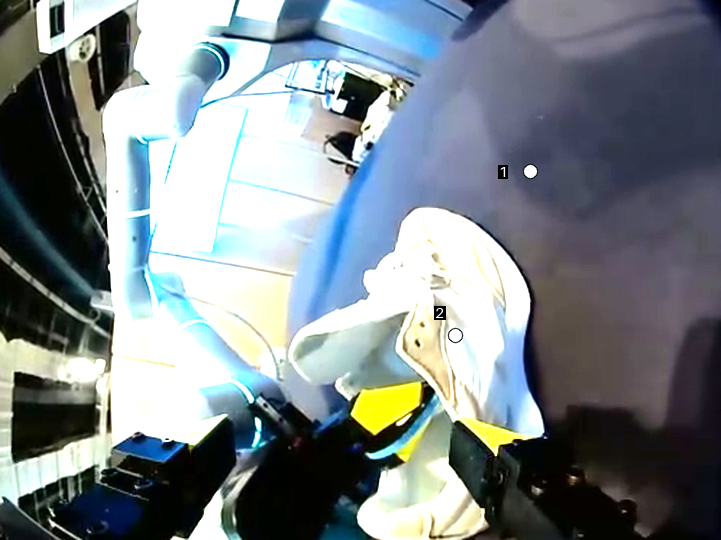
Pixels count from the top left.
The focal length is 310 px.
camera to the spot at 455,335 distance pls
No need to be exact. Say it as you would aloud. Seven inches
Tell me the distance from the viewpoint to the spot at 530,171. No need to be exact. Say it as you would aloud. Nine inches
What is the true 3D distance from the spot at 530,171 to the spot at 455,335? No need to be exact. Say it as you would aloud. Seven inches
